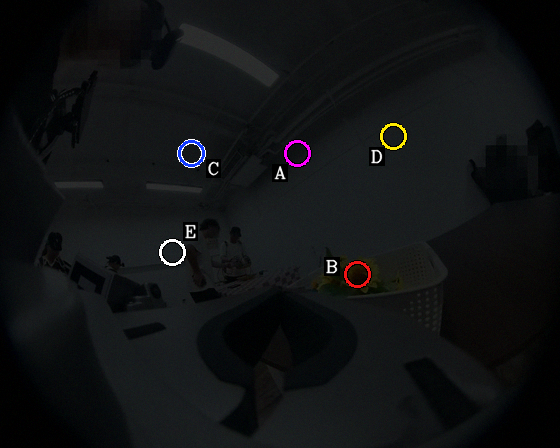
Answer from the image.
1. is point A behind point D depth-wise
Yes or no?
Yes.
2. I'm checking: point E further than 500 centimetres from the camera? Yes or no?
No.
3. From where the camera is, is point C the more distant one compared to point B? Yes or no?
Yes.
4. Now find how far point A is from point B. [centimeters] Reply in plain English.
In the real scene, point B and point A are separated by 257 centimetres, point to point.
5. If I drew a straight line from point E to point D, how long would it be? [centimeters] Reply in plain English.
In the real scene, point E and point D are separated by 504 centimetres, point to point.
